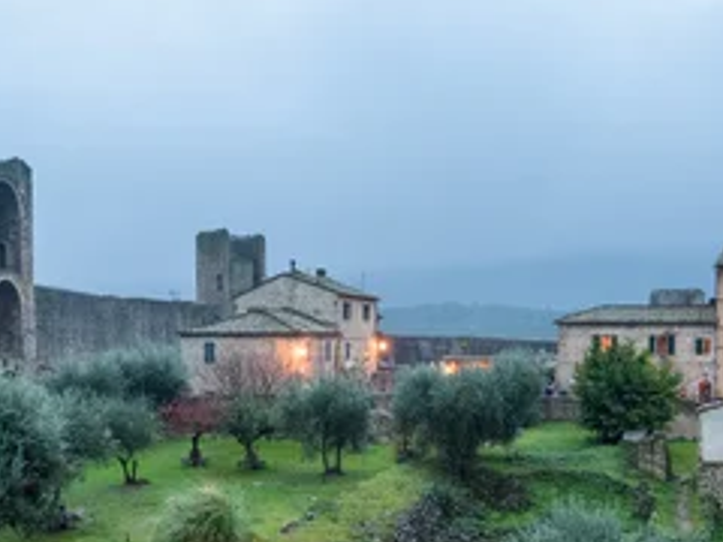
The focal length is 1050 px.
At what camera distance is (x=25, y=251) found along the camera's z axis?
137 ft

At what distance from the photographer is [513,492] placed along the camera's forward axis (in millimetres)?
27601

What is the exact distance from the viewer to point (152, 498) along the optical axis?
22.8m

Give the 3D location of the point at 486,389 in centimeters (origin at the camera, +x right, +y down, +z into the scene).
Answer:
(355, 340, 2962)

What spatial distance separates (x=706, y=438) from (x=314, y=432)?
9931 mm

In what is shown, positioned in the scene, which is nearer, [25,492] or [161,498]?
[25,492]

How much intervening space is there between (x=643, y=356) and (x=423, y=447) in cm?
924

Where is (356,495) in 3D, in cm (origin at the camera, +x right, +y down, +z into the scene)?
(-10, 511, 2348)

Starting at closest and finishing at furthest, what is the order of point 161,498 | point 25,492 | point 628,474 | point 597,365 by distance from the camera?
point 25,492 → point 161,498 → point 628,474 → point 597,365

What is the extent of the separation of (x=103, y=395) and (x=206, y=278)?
3109 cm

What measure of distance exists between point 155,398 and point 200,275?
91.2 ft

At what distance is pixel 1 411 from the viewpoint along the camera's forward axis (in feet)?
54.2

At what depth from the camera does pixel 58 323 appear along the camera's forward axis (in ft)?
139

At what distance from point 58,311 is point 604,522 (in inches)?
1240

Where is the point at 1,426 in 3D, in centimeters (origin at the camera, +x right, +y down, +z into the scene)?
(-560, 244, 1635)

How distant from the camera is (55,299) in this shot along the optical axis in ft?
138

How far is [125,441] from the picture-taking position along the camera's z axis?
80.5ft

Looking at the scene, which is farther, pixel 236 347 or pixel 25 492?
pixel 236 347

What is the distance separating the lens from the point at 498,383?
100 feet

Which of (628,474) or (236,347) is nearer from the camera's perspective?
(628,474)

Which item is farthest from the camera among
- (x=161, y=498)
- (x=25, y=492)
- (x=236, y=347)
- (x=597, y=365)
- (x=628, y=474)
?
(x=236, y=347)

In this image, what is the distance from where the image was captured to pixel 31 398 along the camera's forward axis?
56.5ft

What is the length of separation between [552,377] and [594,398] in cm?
1721
